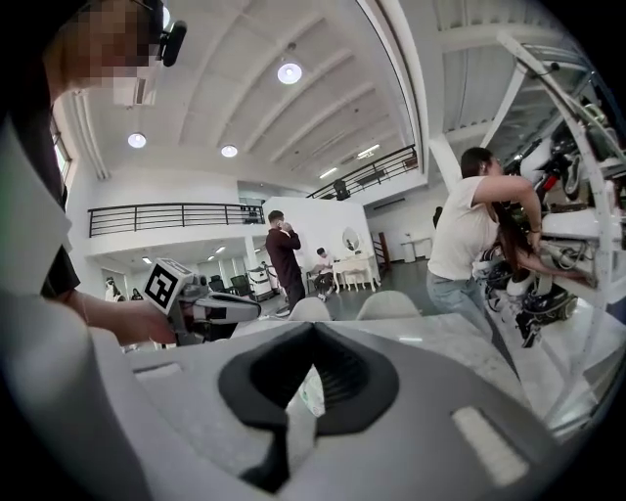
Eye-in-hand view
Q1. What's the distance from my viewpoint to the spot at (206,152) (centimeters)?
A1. It's 461.9 cm away.

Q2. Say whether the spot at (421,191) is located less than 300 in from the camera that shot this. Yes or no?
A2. Yes

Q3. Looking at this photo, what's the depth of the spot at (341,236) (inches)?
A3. 156.0 in.

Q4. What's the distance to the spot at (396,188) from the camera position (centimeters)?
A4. It's about 413.8 cm away.

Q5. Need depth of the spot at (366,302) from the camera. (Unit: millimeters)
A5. That's 847 mm.

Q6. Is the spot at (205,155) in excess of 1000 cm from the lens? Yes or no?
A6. No

